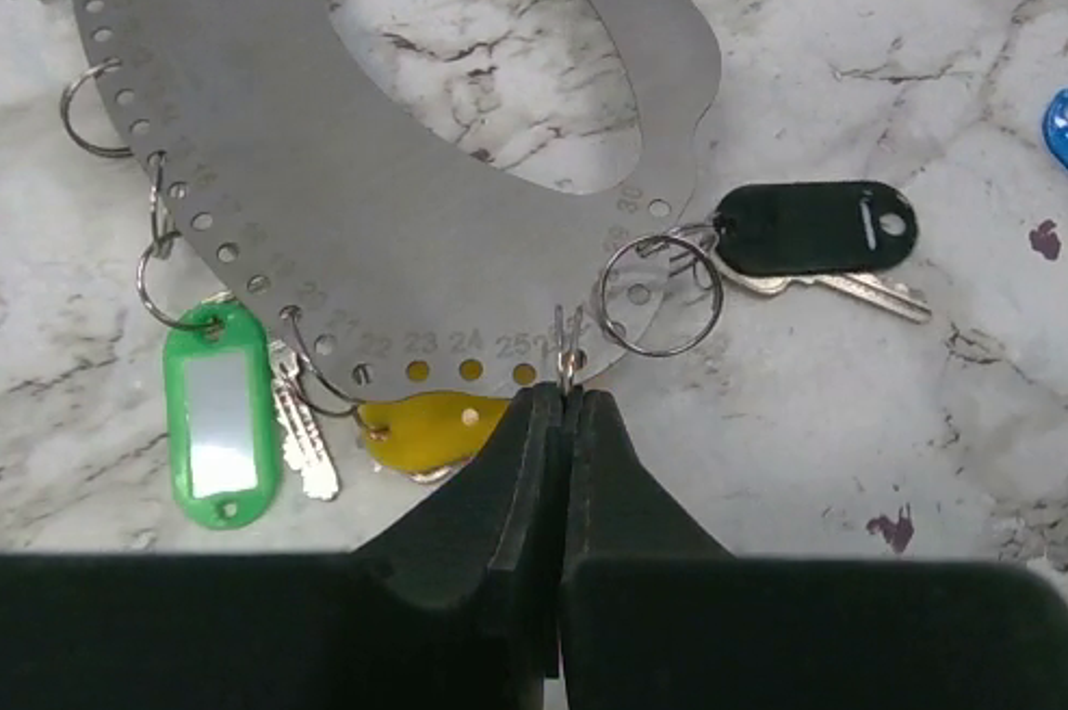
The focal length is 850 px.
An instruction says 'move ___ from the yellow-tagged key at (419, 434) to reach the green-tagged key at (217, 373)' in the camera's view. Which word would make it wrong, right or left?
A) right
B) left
A)
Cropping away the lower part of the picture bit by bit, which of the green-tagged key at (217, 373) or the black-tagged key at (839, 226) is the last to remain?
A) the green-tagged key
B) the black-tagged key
B)
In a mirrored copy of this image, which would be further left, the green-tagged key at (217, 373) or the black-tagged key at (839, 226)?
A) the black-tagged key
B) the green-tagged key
A)
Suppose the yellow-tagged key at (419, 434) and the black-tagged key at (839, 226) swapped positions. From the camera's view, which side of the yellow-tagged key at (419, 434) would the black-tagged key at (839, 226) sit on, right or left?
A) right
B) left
B)
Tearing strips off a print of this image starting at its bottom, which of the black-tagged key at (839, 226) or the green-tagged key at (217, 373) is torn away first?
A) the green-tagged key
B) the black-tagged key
A)
